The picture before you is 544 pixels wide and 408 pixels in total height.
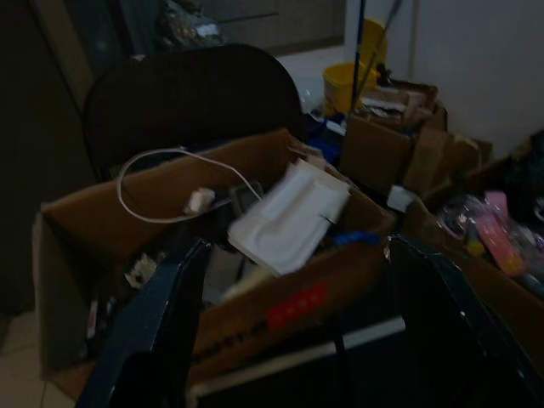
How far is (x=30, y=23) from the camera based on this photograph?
65.9 cm

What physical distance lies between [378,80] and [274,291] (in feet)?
3.681

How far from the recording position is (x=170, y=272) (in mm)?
83

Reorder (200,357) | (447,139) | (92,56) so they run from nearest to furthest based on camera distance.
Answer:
(200,357)
(92,56)
(447,139)

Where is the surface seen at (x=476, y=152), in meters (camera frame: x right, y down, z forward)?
(0.609, -0.154, 1.052)

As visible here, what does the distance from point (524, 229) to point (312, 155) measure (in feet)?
1.687

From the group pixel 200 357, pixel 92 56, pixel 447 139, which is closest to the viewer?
pixel 200 357

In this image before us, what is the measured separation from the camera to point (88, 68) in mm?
732

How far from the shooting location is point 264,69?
663 millimetres

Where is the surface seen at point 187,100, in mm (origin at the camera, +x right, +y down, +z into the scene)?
(-163, -191, 648)

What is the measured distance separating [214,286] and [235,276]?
0.114 ft

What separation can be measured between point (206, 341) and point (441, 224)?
559 mm

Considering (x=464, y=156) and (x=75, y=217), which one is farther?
(x=464, y=156)

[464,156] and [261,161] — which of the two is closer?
[261,161]

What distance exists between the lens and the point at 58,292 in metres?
0.460

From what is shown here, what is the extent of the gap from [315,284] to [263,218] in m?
0.116

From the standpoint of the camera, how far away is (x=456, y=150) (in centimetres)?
103.9

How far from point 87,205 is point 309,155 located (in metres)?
0.385

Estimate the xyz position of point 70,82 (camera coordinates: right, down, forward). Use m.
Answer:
(-0.436, -0.258, 0.740)

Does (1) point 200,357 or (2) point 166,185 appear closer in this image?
(1) point 200,357

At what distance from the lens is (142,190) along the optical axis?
2.011ft

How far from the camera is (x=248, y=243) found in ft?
1.561

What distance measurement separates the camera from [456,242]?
0.722m
